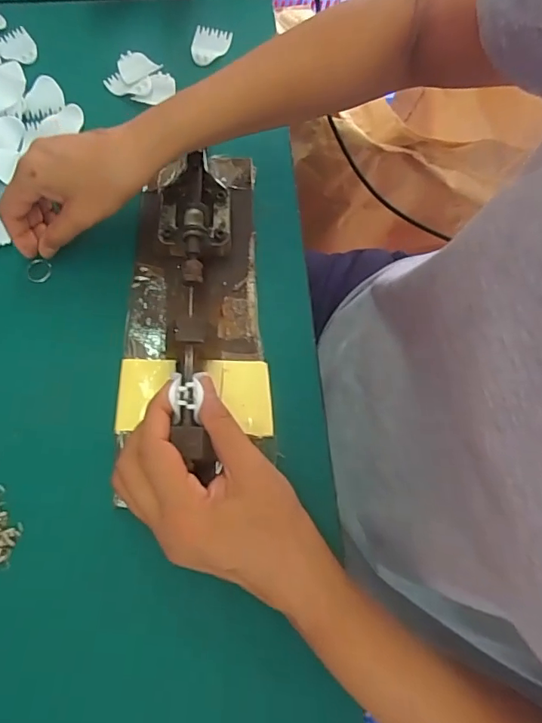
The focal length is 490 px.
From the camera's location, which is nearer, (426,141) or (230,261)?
(230,261)

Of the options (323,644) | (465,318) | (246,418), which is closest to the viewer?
(465,318)

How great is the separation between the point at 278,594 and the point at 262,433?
0.09m

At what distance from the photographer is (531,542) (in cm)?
23.4

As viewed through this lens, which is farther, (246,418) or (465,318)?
(246,418)

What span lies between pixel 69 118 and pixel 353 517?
0.42 m

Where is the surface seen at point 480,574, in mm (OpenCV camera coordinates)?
(86, 86, 263)

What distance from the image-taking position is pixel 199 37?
441mm

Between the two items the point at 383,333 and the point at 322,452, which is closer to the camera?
the point at 322,452

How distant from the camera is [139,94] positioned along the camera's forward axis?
40.7cm

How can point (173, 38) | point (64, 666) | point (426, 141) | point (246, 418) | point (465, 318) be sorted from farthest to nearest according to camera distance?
1. point (426, 141)
2. point (173, 38)
3. point (64, 666)
4. point (246, 418)
5. point (465, 318)

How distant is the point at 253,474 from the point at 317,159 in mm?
468

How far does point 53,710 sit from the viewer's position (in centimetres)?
40.0

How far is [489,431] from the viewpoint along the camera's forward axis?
0.833ft

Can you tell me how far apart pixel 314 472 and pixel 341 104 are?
26.5 centimetres

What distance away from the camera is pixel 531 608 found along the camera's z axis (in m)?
0.24

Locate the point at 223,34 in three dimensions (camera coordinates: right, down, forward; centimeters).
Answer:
(-4.7, -33.8, 43.8)

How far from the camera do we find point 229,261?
38.7cm

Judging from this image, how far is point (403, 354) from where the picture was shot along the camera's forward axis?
378mm

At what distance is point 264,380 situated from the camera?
367mm

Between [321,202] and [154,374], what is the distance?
0.45m

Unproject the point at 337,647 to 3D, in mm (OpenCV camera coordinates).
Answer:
(27, 139, 305)

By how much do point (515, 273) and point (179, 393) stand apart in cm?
19.2
